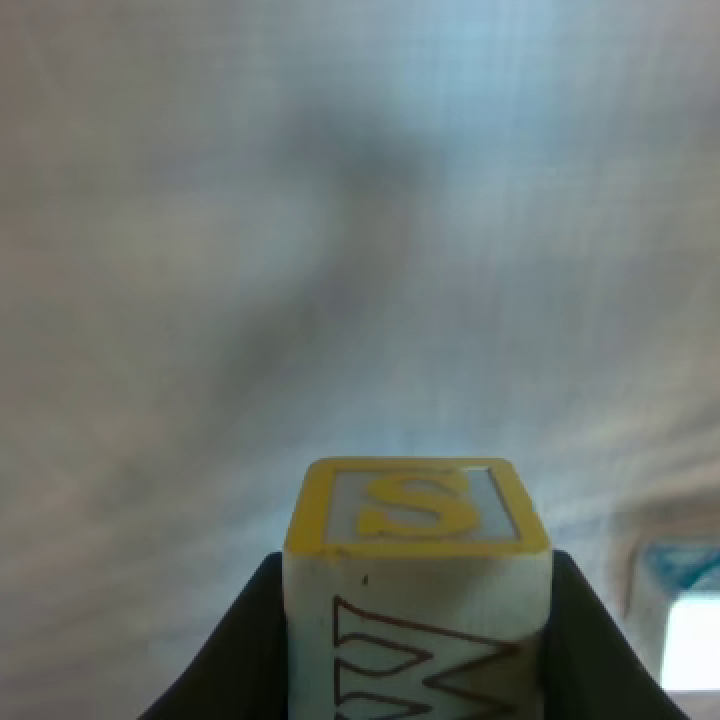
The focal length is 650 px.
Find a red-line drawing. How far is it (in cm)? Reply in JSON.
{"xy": [441, 679], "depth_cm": 7.7}
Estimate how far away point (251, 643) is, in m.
0.067
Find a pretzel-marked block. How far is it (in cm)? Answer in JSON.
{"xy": [415, 547], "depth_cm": 7.6}
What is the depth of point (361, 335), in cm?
19.3
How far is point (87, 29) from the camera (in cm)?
17.1
